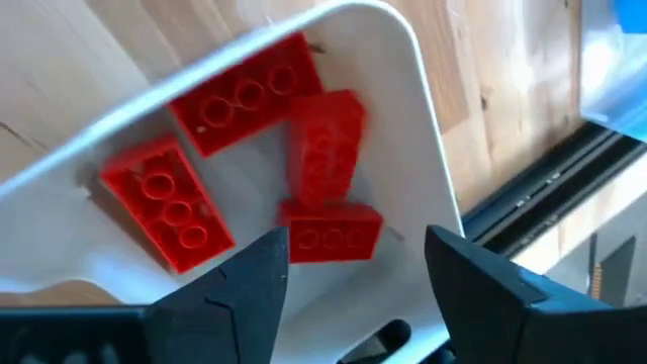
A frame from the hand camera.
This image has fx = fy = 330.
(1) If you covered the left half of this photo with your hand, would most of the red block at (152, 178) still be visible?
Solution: No
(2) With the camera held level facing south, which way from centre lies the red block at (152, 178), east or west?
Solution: East
